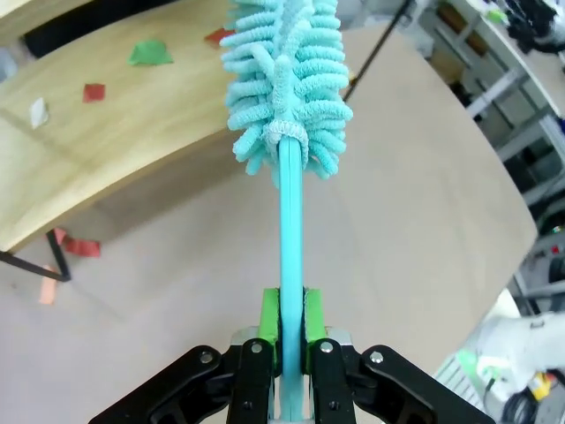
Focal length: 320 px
* **camera-to-spot at column 74, row 279 distance:** 13.4 inches
* **the spot at column 350, row 162 camera range:** 19.3 inches
* **nearer item, the spot at column 450, row 148 vs the spot at column 34, row 315:** The spot at column 34, row 315
* **viewer distance to the spot at column 141, row 300:** 14.0 inches
